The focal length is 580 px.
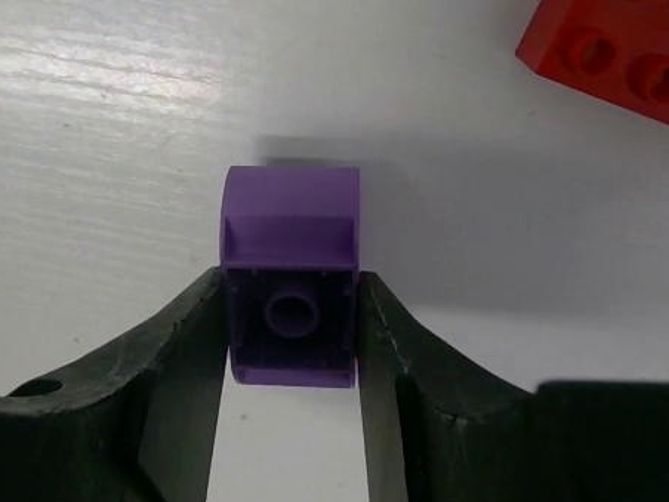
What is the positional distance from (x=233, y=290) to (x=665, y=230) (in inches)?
4.54

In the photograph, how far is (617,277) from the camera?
166mm

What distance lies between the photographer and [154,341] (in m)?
0.096

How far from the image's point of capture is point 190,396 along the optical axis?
0.101 metres

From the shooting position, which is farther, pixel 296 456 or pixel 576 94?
pixel 296 456

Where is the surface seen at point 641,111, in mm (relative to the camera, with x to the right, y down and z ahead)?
(65, -30, 124)

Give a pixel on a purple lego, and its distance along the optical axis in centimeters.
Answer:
(292, 228), 13.3 centimeters

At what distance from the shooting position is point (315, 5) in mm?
130

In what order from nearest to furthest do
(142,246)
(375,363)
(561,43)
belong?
(375,363) → (561,43) → (142,246)

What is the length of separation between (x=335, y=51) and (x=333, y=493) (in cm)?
15.9

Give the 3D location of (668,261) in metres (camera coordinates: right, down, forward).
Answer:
(0.092, 0.003, 0.163)

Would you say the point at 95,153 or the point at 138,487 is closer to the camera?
the point at 138,487

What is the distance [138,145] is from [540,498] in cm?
13.5

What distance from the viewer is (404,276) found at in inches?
6.61

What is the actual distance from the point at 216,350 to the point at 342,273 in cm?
3.3

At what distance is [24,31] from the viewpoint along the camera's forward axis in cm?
13.4

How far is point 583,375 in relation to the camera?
18.5cm

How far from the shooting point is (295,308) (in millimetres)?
143
